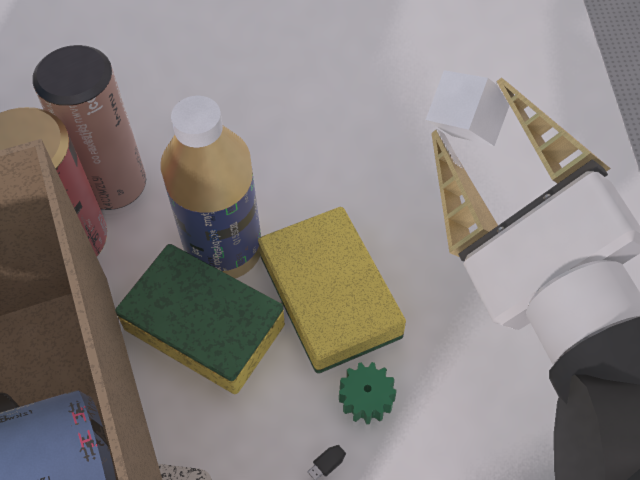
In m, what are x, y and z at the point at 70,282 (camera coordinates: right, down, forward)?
(-0.130, 0.022, 0.446)

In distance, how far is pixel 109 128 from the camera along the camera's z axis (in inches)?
23.49

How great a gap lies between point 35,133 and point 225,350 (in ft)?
0.62

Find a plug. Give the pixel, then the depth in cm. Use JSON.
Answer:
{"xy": [327, 462], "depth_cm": 56.3}

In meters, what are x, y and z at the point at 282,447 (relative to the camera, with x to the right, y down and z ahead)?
(-0.025, 0.139, 0.575)

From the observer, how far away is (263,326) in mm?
587

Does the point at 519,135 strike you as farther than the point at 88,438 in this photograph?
Yes

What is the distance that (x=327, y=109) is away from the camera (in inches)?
28.53

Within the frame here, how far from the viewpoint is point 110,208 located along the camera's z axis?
668 millimetres

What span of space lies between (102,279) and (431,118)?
252 mm

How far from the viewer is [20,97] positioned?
73.5 cm

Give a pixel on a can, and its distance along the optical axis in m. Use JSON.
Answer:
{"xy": [93, 121], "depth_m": 0.582}

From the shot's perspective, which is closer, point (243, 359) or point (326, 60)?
point (243, 359)

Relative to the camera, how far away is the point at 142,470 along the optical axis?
46.3 cm

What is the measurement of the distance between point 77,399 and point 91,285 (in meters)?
0.07

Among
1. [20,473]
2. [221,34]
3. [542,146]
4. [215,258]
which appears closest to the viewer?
[20,473]

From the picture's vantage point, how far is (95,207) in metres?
0.62

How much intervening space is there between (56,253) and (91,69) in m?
0.13

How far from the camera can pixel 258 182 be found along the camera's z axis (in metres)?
0.69
